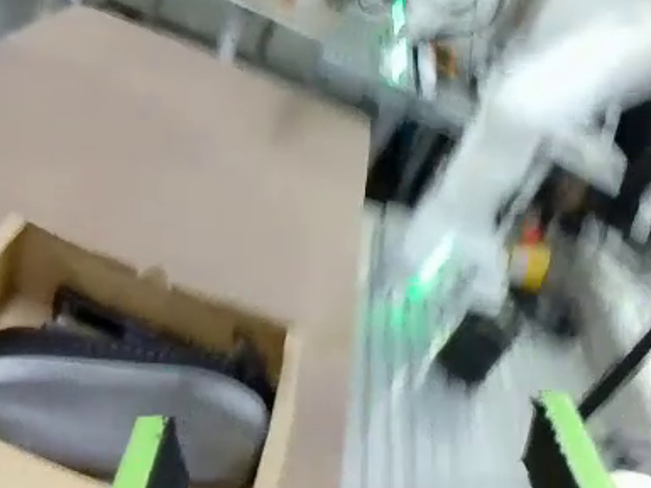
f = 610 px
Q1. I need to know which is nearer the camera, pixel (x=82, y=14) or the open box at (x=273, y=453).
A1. open box at (x=273, y=453)

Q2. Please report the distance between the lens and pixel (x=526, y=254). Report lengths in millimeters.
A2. 1044

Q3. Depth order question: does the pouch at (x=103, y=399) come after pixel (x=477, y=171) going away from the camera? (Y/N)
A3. N.

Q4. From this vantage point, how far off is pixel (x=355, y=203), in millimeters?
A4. 820

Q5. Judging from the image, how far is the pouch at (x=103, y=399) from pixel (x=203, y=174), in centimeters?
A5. 42.3

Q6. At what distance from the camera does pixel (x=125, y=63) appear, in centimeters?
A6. 87.6

